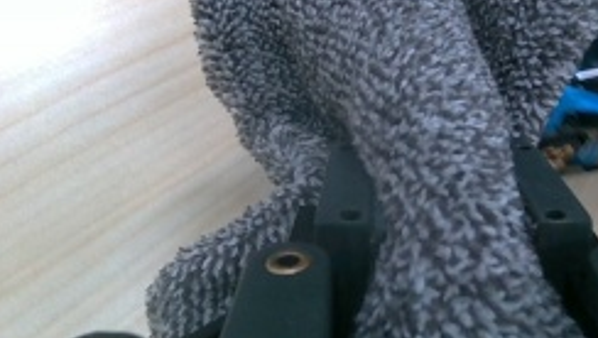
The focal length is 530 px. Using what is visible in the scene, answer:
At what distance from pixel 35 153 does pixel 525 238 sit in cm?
15.7

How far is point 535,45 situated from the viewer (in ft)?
0.309

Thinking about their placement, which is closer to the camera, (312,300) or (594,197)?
(312,300)

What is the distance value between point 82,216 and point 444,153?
12.7cm

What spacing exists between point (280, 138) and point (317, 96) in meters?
0.017

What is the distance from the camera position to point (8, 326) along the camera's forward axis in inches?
5.87

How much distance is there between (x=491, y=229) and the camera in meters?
0.068

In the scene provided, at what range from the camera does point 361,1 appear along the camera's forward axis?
0.302ft

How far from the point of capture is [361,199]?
0.081 m

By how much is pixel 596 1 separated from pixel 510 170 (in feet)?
0.135

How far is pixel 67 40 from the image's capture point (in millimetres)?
208

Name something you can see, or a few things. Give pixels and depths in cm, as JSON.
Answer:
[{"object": "grey terry cloth", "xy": [400, 82], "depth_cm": 8.3}]

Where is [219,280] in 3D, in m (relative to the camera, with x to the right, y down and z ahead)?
(-0.014, 0.020, 0.100)

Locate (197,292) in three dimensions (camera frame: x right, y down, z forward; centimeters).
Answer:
(-1.8, 2.2, 10.0)

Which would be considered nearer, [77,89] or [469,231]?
[469,231]

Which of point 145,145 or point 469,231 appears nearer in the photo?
point 469,231

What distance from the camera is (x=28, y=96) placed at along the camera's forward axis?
0.629 feet

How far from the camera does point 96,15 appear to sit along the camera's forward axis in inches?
8.57
